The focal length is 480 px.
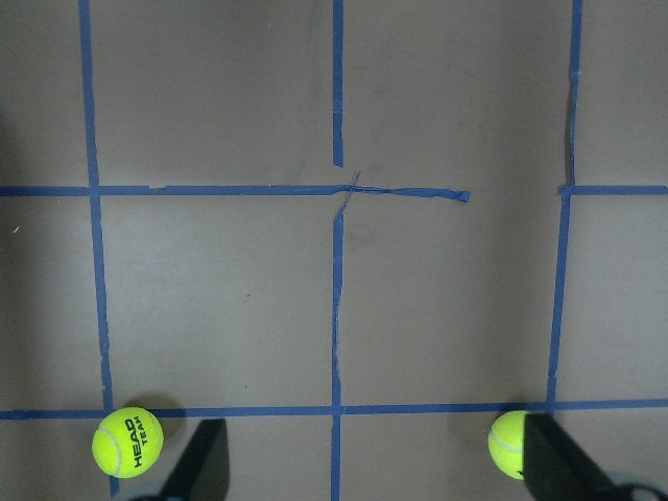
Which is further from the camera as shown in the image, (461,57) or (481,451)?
(481,451)

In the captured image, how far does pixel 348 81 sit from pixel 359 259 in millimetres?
178

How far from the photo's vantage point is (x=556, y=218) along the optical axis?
507 millimetres

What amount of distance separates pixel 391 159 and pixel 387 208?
0.163 feet

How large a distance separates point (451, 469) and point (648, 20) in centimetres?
51.4

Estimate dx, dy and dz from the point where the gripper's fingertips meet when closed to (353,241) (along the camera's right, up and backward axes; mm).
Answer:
(6, 69, -341)

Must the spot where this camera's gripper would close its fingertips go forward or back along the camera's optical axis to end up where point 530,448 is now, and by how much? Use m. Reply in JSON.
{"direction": "back", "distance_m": 0.020}

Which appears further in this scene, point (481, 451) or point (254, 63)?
point (481, 451)

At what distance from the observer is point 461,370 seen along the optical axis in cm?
52.8

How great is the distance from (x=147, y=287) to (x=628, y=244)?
1.668 feet

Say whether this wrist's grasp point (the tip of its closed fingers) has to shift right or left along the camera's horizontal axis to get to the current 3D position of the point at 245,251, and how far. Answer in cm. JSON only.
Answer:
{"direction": "left", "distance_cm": 10.4}

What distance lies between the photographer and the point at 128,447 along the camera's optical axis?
0.462m

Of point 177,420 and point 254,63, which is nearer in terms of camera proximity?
point 254,63

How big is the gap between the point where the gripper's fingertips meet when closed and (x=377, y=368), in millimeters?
372

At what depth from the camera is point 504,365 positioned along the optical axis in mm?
530

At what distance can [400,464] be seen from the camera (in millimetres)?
542

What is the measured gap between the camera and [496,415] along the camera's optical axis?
1.764 ft

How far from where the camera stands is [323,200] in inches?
19.45

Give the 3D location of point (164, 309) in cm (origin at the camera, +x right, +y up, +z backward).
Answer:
(-17.8, -5.9, -50.4)

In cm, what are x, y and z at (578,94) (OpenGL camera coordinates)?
(24.6, 16.0, -48.9)

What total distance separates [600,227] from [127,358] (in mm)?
518

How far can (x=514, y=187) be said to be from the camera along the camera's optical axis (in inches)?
19.70

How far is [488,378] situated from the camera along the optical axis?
1.742 ft

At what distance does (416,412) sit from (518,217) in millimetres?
237

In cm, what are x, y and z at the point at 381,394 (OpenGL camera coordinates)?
(5.0, -15.5, -52.8)
